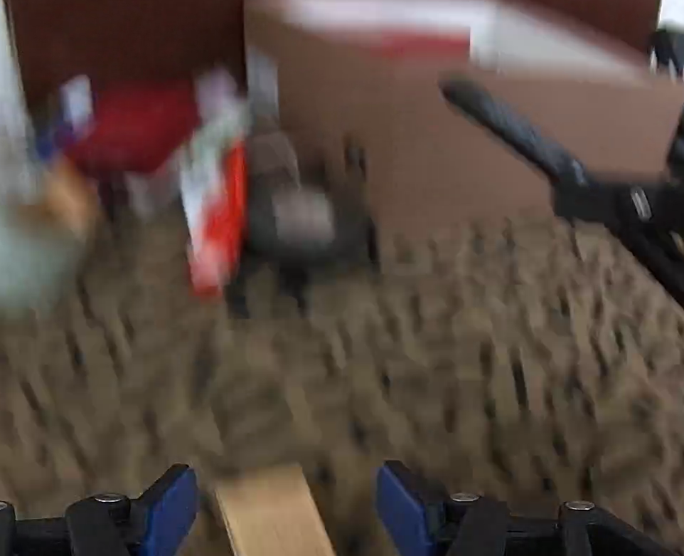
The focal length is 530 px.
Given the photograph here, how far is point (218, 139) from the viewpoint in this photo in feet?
1.202

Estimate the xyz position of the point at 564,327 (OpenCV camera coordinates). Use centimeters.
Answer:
(12.6, 2.5, 28.1)

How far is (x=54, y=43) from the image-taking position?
0.390 m

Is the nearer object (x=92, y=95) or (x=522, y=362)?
(x=522, y=362)

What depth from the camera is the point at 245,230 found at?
0.299 m

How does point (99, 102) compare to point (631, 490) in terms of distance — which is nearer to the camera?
point (631, 490)

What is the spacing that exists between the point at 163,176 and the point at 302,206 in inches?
3.95

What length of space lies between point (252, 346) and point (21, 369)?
120 mm

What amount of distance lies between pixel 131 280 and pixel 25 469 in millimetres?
129

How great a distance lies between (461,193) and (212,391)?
0.650 feet

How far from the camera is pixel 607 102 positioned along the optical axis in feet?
1.101

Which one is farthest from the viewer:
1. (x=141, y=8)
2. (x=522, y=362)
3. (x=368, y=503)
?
(x=141, y=8)

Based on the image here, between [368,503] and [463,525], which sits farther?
[368,503]

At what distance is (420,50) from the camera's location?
0.389 m

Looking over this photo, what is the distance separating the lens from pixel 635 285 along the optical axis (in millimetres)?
325

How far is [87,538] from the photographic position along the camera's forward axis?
2.96 inches

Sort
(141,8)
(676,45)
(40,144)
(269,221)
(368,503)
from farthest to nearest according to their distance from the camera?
(676,45), (141,8), (40,144), (269,221), (368,503)

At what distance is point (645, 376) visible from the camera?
10.07 inches

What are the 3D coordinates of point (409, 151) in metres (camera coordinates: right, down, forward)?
(0.039, -0.072, 0.293)

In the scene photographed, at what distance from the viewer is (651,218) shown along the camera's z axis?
132mm

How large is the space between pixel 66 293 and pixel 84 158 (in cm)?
10.4

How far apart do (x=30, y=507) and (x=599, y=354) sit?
288 millimetres

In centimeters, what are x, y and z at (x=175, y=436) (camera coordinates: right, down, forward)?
(-7.0, 6.6, 21.0)
